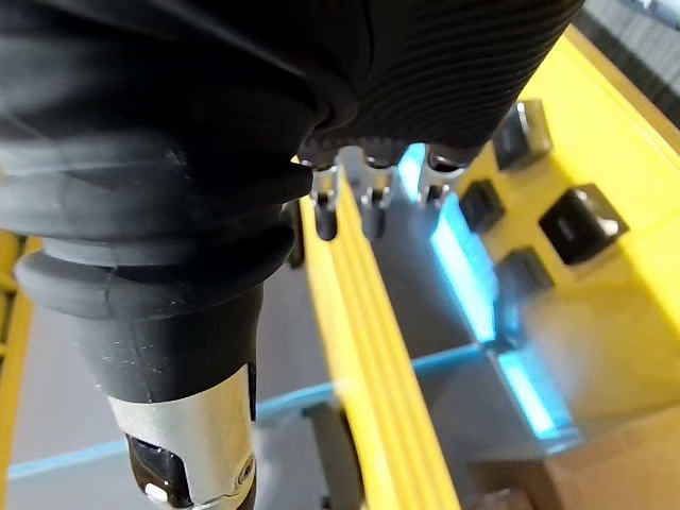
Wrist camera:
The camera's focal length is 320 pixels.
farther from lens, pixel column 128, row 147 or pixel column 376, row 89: pixel column 376, row 89
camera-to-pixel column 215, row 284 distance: 0.064 meters
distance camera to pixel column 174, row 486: 0.085 meters
